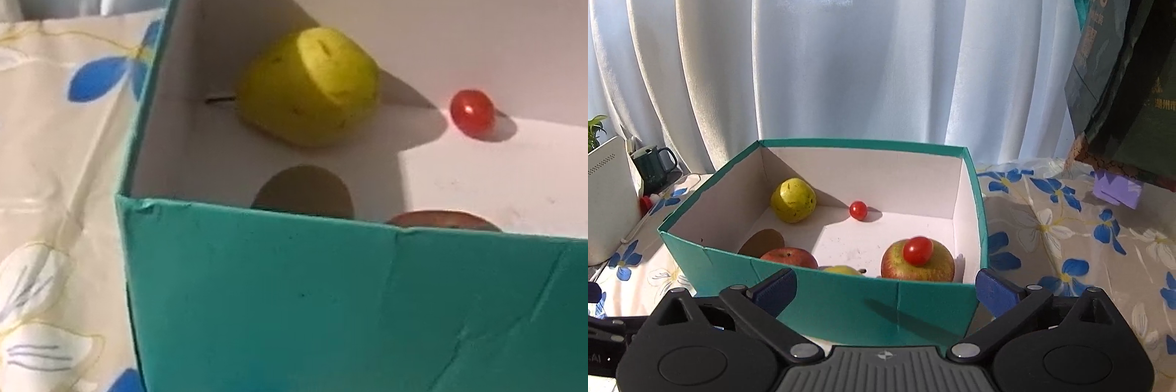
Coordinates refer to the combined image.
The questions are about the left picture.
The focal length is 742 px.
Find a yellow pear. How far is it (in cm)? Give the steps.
Location: (310, 88)
Endpoints: (266, 134), (357, 43)
Span in pixels = √((357 − 266)² + (134 − 43)²) = 129 px
Physical span ≈ 6.4 cm
Distance = focal length × physical span / span in pixels = 742 × 6.4 / 129 = 36.8 cm
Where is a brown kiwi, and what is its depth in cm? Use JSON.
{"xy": [302, 192], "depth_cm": 31.0}
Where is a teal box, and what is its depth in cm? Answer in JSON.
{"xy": [415, 319], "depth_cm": 21.9}
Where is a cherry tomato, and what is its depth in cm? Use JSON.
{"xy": [470, 109], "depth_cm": 37.1}
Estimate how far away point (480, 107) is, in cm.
37.0
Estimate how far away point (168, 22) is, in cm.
26.6
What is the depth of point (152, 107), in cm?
24.4
